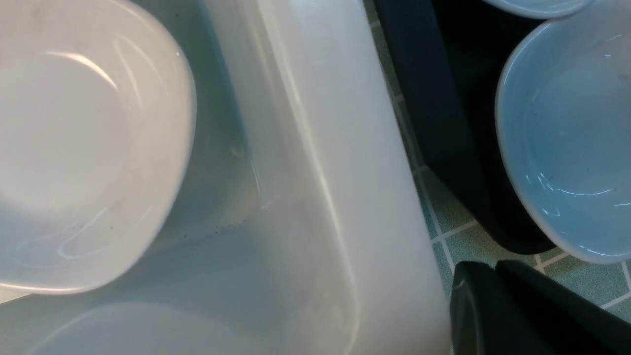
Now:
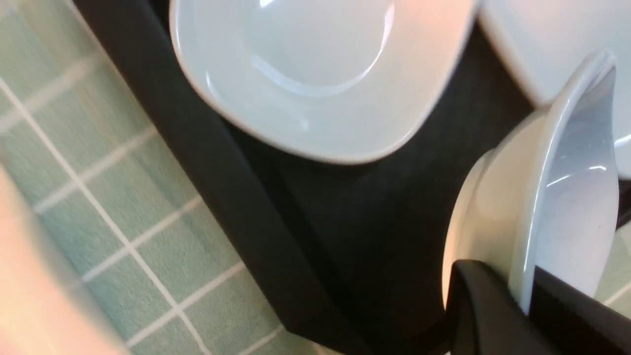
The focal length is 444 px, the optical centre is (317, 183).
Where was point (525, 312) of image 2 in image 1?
on the gripper
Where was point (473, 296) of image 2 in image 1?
on the gripper
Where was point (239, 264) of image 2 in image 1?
[375, 116]
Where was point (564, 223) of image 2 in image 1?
out of view
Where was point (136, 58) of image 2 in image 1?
out of view
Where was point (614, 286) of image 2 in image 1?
out of view
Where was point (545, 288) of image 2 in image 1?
on the gripper
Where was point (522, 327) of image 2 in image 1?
on the gripper
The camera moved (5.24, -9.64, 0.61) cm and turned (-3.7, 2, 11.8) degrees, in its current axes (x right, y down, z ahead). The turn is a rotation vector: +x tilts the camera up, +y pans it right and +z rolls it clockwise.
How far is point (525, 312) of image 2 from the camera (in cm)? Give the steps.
Match in image 1: it moves with the camera, so can't triangulate
Depth ≈ 9.3 cm
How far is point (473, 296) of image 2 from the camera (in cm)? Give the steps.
Match in image 1: it moves with the camera, so can't triangulate
Depth ≈ 9.8 cm
